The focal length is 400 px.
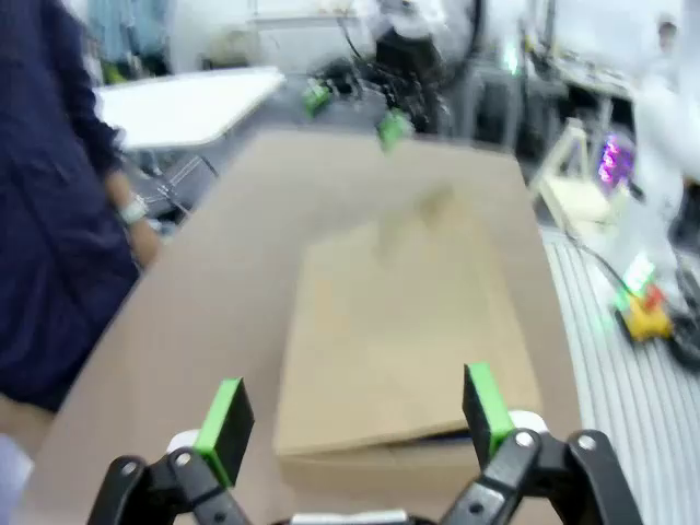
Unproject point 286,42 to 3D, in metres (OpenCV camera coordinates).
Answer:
(-0.651, -2.249, 3.466)

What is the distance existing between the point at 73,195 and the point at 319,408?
0.432 meters

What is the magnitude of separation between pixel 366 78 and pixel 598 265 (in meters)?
0.653

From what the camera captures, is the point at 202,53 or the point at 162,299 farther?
the point at 202,53

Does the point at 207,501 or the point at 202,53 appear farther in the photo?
the point at 202,53

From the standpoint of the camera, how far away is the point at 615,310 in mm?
658

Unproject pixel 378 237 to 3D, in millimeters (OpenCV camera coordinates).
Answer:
(29, -33, 425)

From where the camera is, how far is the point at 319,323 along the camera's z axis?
0.369 meters

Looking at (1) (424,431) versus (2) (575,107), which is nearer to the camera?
(1) (424,431)

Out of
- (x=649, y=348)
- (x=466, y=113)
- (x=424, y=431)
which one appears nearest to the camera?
(x=424, y=431)

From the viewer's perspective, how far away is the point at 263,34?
3449 mm

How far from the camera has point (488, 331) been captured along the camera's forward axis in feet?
0.996

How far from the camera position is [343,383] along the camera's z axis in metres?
0.316

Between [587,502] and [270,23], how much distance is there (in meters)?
4.075

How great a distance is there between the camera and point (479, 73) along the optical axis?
2.048m

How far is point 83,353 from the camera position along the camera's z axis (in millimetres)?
482

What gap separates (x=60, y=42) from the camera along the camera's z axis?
37.6 centimetres

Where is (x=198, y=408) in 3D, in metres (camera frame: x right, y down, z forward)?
(-0.166, 0.151, 0.390)

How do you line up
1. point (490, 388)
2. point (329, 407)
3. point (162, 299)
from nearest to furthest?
point (490, 388)
point (329, 407)
point (162, 299)

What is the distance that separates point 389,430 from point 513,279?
0.348m

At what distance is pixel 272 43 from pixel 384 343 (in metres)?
4.017

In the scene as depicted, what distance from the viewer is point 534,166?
2233 millimetres

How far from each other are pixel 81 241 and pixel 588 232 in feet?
3.340
